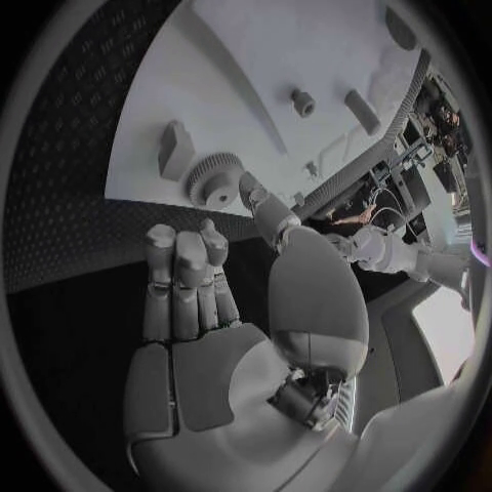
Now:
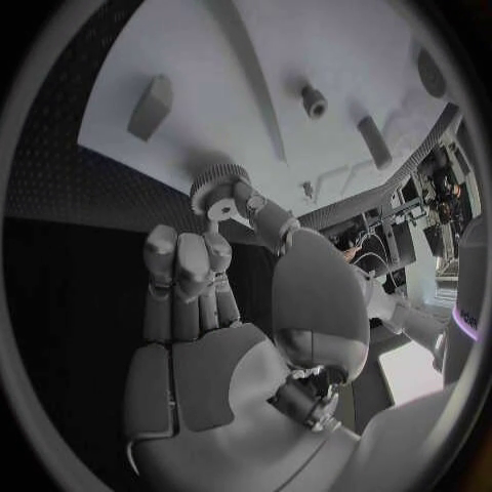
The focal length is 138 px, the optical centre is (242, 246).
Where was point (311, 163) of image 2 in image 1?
[310, 146]
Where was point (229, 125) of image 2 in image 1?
[235, 141]
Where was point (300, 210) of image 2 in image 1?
[308, 188]
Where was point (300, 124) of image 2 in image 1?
[295, 120]
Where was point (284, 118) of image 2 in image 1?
[280, 122]
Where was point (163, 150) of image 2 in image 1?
[182, 179]
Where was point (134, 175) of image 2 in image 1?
[158, 208]
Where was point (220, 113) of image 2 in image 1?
[227, 134]
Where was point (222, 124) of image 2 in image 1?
[230, 142]
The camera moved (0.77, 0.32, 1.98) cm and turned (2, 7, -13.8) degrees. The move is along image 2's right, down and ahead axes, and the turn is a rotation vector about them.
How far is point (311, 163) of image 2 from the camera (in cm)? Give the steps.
Same point in image 1: (310, 146)
Lens distortion: too large to triangulate
Depth by eye ~ 14.2 cm
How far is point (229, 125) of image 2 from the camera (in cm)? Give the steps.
Same point in image 1: (235, 141)
Lens distortion: too large to triangulate
Depth by eye ~ 8.8 cm
